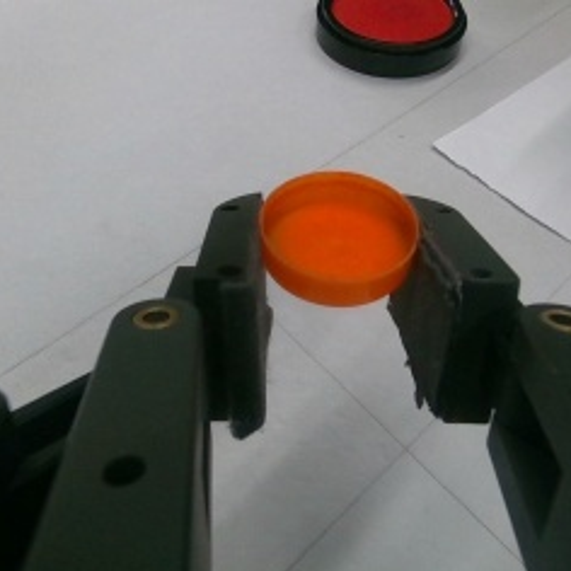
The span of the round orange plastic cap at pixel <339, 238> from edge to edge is 1.0 in.
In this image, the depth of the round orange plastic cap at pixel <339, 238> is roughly 3.4 in.
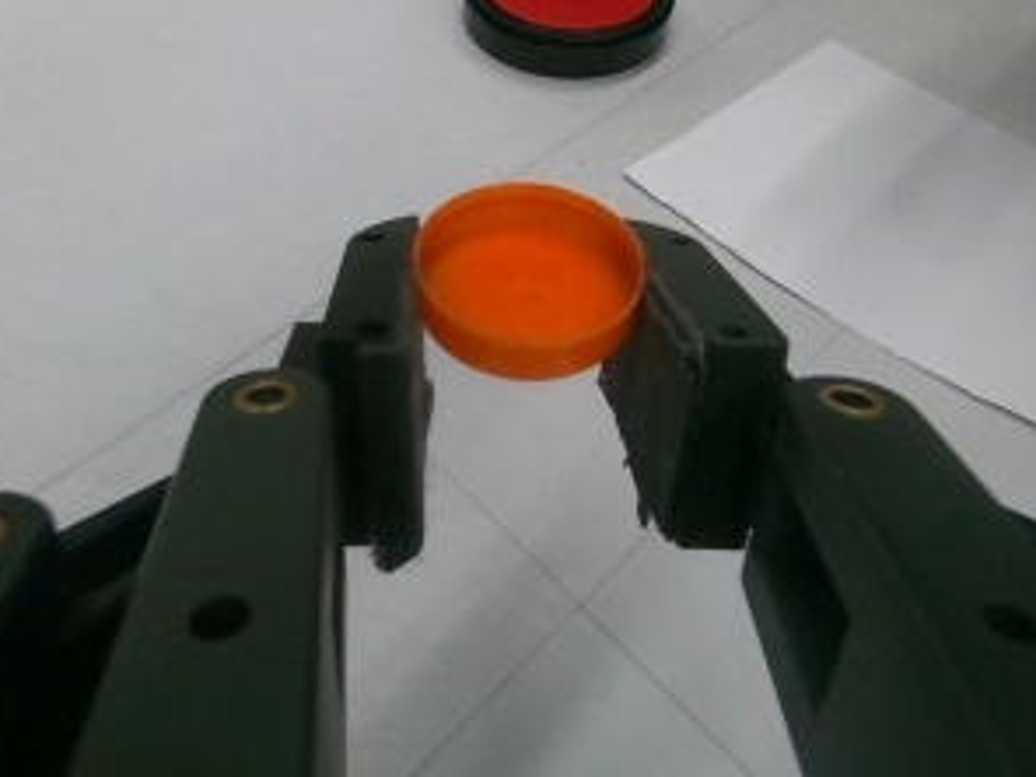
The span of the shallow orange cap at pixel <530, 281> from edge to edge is 1.0 in.
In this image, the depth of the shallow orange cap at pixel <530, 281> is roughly 3.3 in.
